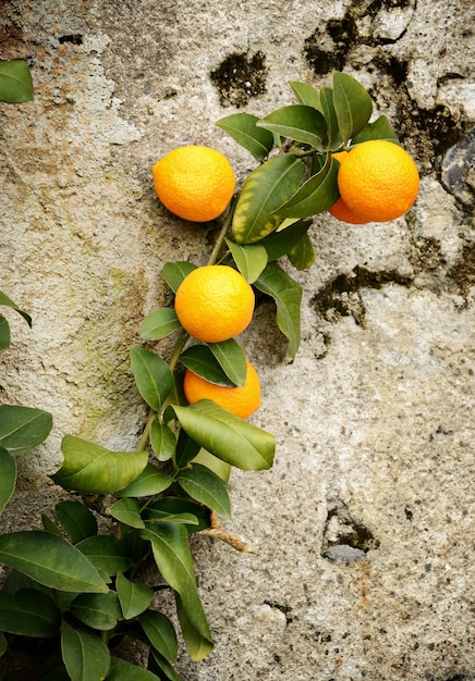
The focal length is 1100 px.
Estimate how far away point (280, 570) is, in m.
0.911
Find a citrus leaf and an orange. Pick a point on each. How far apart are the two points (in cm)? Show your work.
Citrus leaf: at (179, 571), depth ≈ 81.1 cm
Orange: at (194, 182), depth ≈ 83.8 cm
Gap in the image plane ≈ 29.2 cm
Depth gap = 83.8 − 81.1 = 2.7 cm
Straight-line distance = √(gap in the image plane² + depth gap²) = √(29.2² + 2.7²) = 29.3 cm
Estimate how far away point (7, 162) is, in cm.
86.2
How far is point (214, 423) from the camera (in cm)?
79.6
